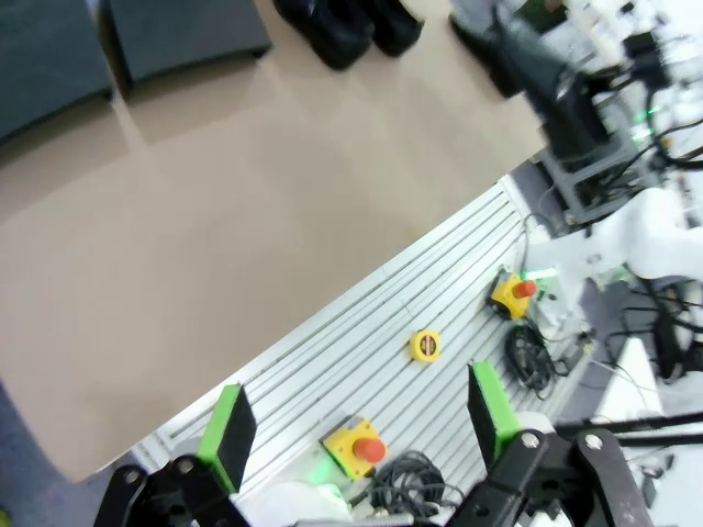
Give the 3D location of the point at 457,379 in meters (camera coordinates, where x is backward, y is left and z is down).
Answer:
(-0.779, -0.213, 0.224)

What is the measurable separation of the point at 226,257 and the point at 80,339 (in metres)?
0.204

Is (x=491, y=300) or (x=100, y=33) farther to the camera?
(x=491, y=300)

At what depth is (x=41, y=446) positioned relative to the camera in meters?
0.306

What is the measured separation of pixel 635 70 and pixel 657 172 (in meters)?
2.224

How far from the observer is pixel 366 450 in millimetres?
543

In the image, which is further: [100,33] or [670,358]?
[670,358]

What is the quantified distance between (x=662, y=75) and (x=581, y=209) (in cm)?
242.0

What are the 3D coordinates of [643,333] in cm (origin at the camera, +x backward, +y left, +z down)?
(-256.1, -230.9, 50.3)

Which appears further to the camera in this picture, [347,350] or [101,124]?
[347,350]

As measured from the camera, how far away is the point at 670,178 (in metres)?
2.026

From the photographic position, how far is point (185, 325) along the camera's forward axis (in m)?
0.428

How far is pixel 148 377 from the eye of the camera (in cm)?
39.3

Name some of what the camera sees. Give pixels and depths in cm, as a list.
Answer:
- slotted metal rail (363,318): 70.5 cm
- stand (181,33): 42.7 cm

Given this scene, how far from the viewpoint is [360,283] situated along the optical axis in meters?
0.719

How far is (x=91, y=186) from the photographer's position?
40.3 centimetres

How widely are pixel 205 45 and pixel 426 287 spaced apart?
58.8 cm

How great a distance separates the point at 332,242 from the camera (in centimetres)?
55.0
